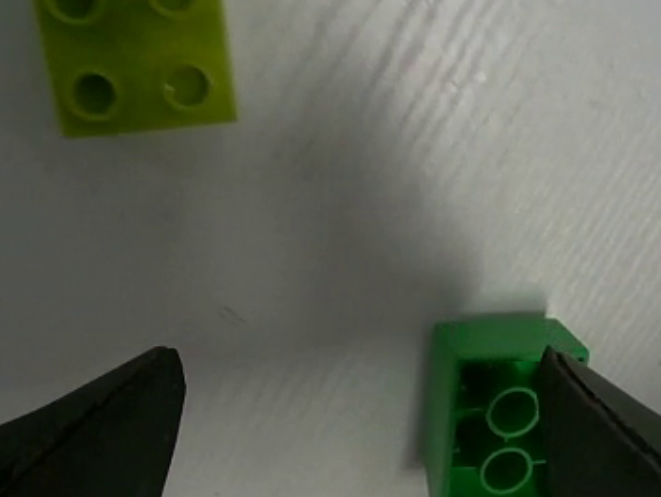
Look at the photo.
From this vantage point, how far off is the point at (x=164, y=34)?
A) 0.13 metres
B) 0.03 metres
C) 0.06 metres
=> A
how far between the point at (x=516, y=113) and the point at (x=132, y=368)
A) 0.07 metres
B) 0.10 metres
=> B
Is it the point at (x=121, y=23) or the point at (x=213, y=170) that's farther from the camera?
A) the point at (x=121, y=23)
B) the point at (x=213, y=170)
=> B
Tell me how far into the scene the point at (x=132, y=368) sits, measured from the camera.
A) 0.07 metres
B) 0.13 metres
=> B
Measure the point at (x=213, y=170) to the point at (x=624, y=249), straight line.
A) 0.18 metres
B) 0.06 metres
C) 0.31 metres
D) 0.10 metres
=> D
